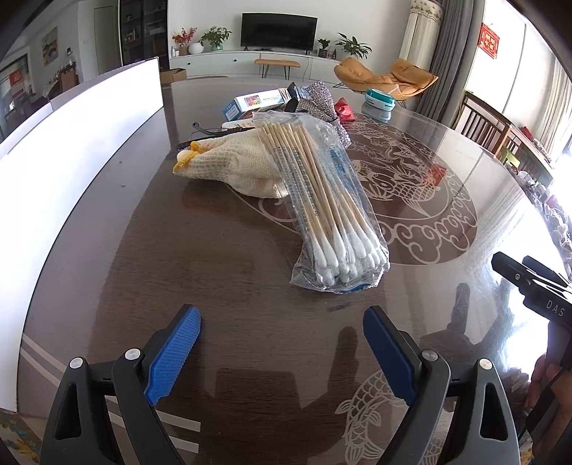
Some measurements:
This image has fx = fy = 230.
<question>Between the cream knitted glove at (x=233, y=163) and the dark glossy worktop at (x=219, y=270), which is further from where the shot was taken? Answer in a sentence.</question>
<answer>From the camera's viewpoint, the farther of the dark glossy worktop at (x=219, y=270) and the cream knitted glove at (x=233, y=163) is the cream knitted glove.</answer>
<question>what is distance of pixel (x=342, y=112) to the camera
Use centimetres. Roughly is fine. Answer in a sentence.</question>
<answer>Seen from the camera, pixel (x=342, y=112) lies at a depth of 29 cm.</answer>
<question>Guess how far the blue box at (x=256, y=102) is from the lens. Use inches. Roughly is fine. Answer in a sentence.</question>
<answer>Along the camera's viewing axis, the blue box at (x=256, y=102) is 10 in out.</answer>
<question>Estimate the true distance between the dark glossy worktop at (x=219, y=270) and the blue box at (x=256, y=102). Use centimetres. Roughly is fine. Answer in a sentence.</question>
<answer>Between the dark glossy worktop at (x=219, y=270) and the blue box at (x=256, y=102), the distance is 22 cm.</answer>
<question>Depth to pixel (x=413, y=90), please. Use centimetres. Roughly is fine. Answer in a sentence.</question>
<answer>Along the camera's viewing axis, pixel (x=413, y=90) is 149 cm out.</answer>
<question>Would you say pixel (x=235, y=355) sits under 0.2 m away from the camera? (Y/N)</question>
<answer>Y</answer>
